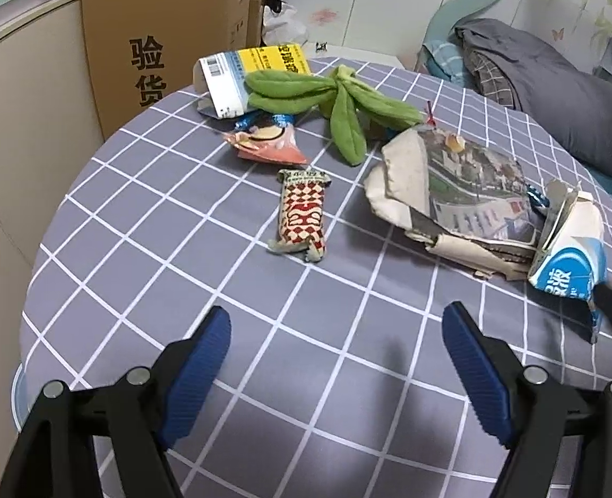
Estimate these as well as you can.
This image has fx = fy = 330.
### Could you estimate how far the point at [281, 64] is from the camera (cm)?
23.9

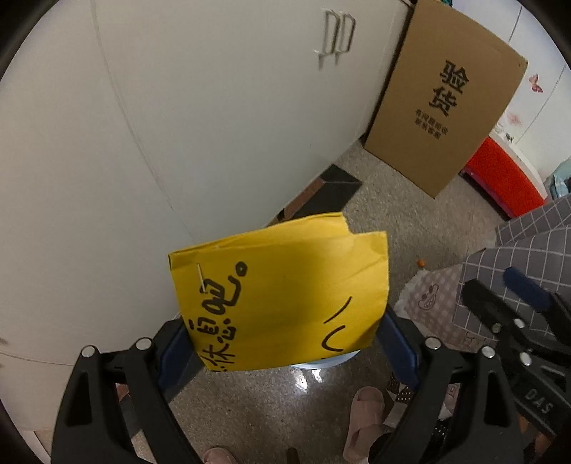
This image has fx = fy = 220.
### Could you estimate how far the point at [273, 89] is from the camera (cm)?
28.4

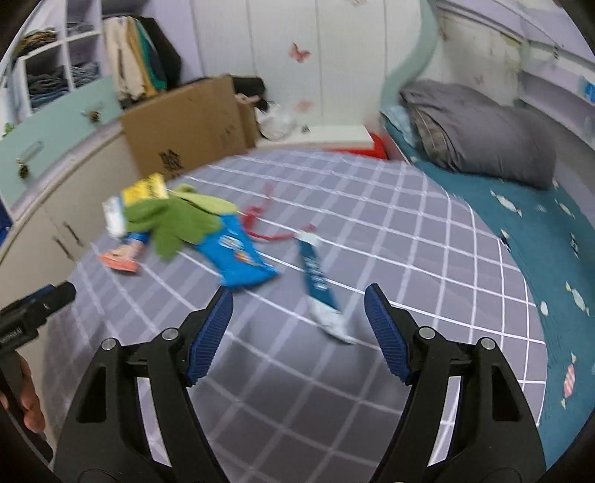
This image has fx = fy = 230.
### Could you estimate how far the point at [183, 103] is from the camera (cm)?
65.0

